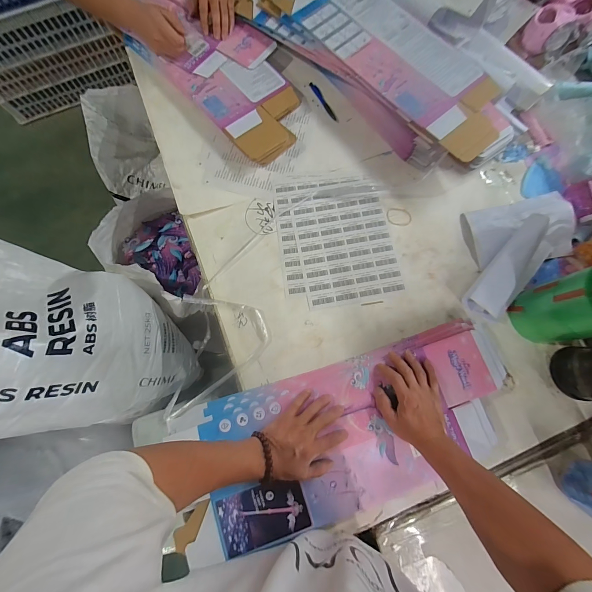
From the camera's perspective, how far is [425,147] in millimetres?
625

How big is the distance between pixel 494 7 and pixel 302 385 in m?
0.982

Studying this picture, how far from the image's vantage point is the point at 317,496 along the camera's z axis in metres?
0.451

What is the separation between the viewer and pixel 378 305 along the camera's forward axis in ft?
1.925

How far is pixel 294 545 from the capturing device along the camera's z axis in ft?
0.930

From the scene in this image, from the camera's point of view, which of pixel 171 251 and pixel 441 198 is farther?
pixel 171 251

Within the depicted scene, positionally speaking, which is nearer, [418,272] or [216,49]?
[418,272]

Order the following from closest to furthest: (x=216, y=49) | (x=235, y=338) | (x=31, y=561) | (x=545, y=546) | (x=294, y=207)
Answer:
(x=31, y=561) → (x=545, y=546) → (x=235, y=338) → (x=294, y=207) → (x=216, y=49)

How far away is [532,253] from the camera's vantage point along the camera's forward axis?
563 mm

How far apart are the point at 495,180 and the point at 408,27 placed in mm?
401

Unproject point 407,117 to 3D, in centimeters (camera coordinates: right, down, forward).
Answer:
(23.1, -36.8, 59.2)

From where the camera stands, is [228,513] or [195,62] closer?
[228,513]

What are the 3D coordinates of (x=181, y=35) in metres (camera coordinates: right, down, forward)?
(-0.261, -0.594, 0.655)

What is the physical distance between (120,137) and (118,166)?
0.086 meters

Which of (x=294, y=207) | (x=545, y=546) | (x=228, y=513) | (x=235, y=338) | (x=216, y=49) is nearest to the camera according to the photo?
(x=545, y=546)

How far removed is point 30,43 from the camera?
4.474ft

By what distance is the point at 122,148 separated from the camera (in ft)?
2.987

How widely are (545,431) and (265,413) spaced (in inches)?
20.23

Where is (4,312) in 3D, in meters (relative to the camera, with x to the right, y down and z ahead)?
(-0.513, 0.028, 0.505)

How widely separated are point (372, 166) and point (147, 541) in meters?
0.725

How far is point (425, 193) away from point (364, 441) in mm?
538

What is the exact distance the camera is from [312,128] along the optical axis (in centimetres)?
70.1

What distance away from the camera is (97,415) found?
2.130 ft
